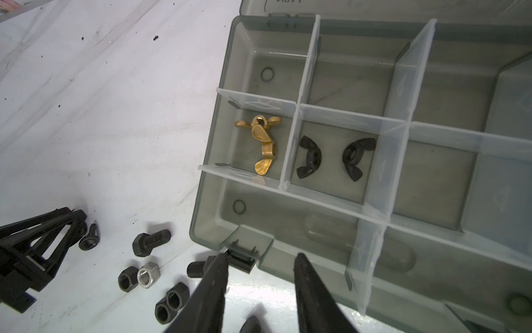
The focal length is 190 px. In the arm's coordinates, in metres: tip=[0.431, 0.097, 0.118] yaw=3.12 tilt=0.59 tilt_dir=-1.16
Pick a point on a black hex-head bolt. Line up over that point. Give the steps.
Black hex-head bolt: pixel (146, 242)
Going straight down, the gripper lands at: (288, 219)
Offset right in the picture ≈ -0.170 m
Offset up in the picture ≈ -0.034 m
Picture right, in the arm's axes = (cos(yaw), sin(yaw)) = (cos(3.12), sin(3.12)) = (-1.000, 0.022)
Picture up, in the arm's axes = (-sin(yaw), cos(yaw)) = (-0.022, -1.000)
Move = offset right × picture right + offset up × picture up = -0.170 × (-1.000, 0.022) + (-0.034) × (-0.022, -1.000) = (0.171, 0.030) m
New position = tip + move = (0.431, 0.097) + (0.171, 0.030) = (0.602, 0.127) m
Length of the move = √(0.171² + 0.030²) = 0.174 m
Already lined up (within 0.02 m)? 0.174 ≥ 0.02, so no
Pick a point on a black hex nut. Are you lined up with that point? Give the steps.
Black hex nut: pixel (128, 282)
Going straight down, the gripper lands at: (288, 219)
Offset right in the picture ≈ -0.211 m
Offset up in the picture ≈ -0.091 m
Picture right, in the arm's axes = (cos(yaw), sin(yaw)) = (cos(3.12), sin(3.12)) = (-1.000, 0.022)
Picture up, in the arm's axes = (-sin(yaw), cos(yaw)) = (-0.022, -1.000)
Move = offset right × picture right + offset up × picture up = -0.211 × (-1.000, 0.022) + (-0.091) × (-0.022, -1.000) = (0.213, 0.086) m
New position = tip + move = (0.431, 0.097) + (0.213, 0.086) = (0.644, 0.183) m
Length of the move = √(0.213² + 0.086²) = 0.230 m
Lined up (within 0.02 m)? 0.230 ≥ 0.02, so no
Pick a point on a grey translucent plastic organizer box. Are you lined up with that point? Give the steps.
Grey translucent plastic organizer box: pixel (451, 226)
Going straight down, the gripper lands at: (288, 219)
Offset right in the picture ≈ 0.138 m
Offset up in the picture ≈ 0.004 m
Picture right, in the arm's axes = (cos(yaw), sin(yaw)) = (cos(3.12), sin(3.12)) = (-1.000, 0.022)
Picture up, in the arm's axes = (-sin(yaw), cos(yaw)) = (-0.022, -1.000)
Move = offset right × picture right + offset up × picture up = 0.138 × (-1.000, 0.022) + 0.004 × (-0.022, -1.000) = (-0.138, -0.001) m
New position = tip + move = (0.431, 0.097) + (-0.138, -0.001) = (0.293, 0.096) m
Length of the move = √((-0.138)² + (-0.001)²) = 0.138 m
Lined up (within 0.02 m)? 0.138 ≥ 0.02, so no
